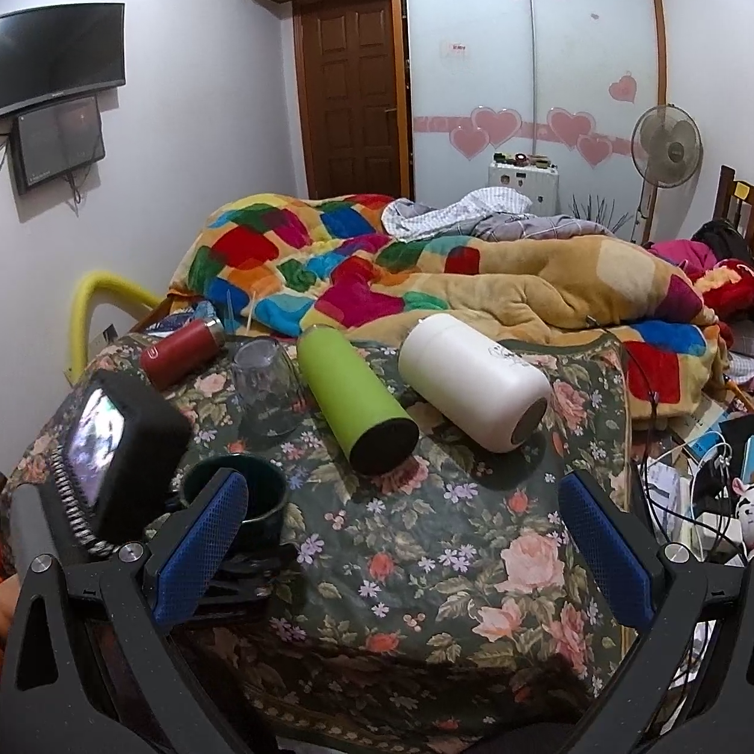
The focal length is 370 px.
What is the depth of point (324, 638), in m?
0.212
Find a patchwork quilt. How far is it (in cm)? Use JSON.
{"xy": [292, 263], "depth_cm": 86.4}
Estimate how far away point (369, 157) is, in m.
2.453
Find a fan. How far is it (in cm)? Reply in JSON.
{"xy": [667, 138], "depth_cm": 108.0}
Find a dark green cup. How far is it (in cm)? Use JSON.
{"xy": [259, 532], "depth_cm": 20.1}
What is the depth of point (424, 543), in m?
0.268
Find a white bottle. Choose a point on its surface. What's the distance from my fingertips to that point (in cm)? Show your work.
Where the fingertips would meet: pixel (402, 472), depth ≈ 12.9 cm
White bottle: pixel (496, 396), depth ≈ 28.4 cm
Ahead = object depth - fingertip depth = 28.4 - 12.9 = 15.5 cm
Right of the fingertips ≈ 7.5 cm
Down from the fingertips ≈ -1.5 cm
Distance = √(ahead² + right² + down²) = √(15.5² + 7.5² + (-1.5)²) = 17.3 cm
